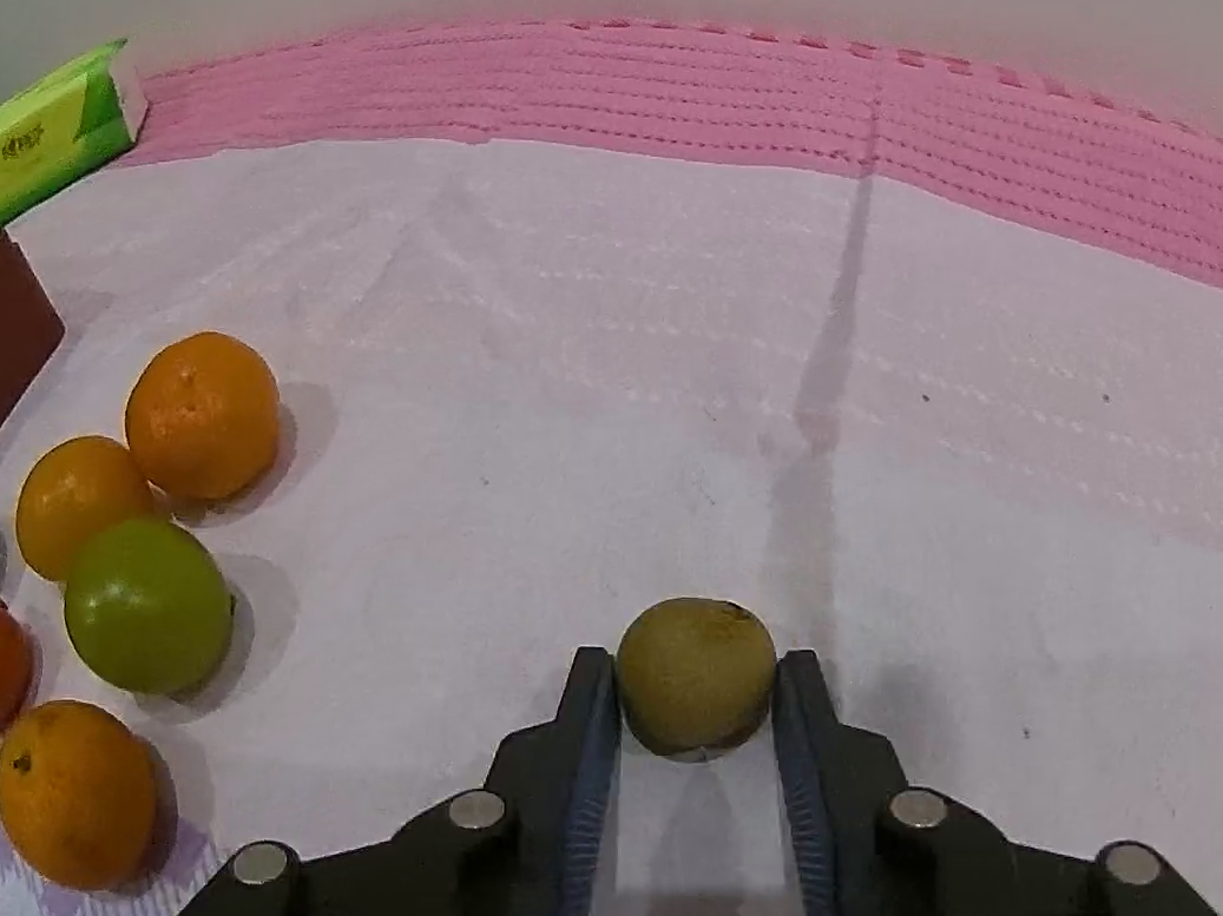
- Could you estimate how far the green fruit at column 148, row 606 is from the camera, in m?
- 0.104 m
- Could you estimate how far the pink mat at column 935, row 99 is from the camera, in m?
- 0.277 m
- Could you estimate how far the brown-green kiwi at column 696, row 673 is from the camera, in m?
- 0.110 m
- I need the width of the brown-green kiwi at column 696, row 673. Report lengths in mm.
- 25 mm
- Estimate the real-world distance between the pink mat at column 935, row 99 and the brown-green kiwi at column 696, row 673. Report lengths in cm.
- 28.2 cm
